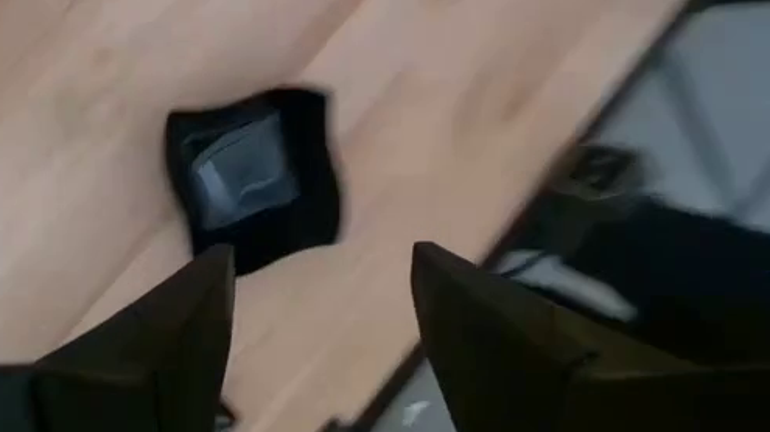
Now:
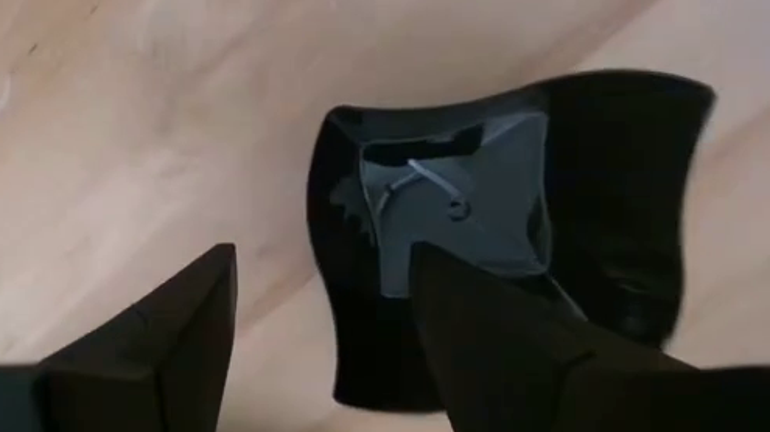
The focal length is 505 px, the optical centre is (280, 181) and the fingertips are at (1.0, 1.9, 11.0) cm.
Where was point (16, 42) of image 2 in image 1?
out of view
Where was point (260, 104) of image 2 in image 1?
[122, 120]
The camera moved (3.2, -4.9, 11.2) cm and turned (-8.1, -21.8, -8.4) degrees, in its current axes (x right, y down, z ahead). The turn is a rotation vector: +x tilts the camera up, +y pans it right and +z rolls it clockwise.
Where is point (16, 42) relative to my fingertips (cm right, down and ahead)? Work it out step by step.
Match in image 1: out of view, so can't triangulate
Depth by eye ≈ 13.4 cm
Right of the camera = (x − centre x) × depth / focal length = (16 − 280) × 13.4 / 505 = -7.0 cm
Down from the camera = (y − centre y) × depth / focal length = (42 − 181) × 13.4 / 505 = -3.7 cm
Offset = (right, down, depth) − fingertips = (-7.0, -3.7, 13.4) − (1.0, 1.9, 11.0) = (-8.0, -5.6, 2.4) cm
Between the fingers? no
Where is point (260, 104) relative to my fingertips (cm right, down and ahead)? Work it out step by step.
Match in image 1: (122, 120)
Lens distortion: small
Corrected for the turn = (122, 120) rotated by (8.1, 21.8, 8.4) degrees = (333, 41)
Disparity in x = 333 − 260 = 73 px
Pixels from centre = 333 − 280 = 53 px
Depth = (focal length × move right − pixels from centre × move ahead) / disparity = (505 × 3.2 − 53 × 11.2) / 73 = (1616 − 593.6) / 73 = 1022.4 / 73 = 14.0 cm
Right of the camera = (x − centre x) × depth / focal length = (260 − 280) × 14.0 / 505 = -0.6 cm
Down from the camera = (y − centre y) × depth / focal length = (104 − 181) × 14.0 / 505 = -2.1 cm
Offset = (right, down, depth) − fingertips = (-0.6, -2.1, 14.0) − (1.0, 1.9, 11.0) = (-1.6, -4.0, 3.0) cm
Between the fingers? no
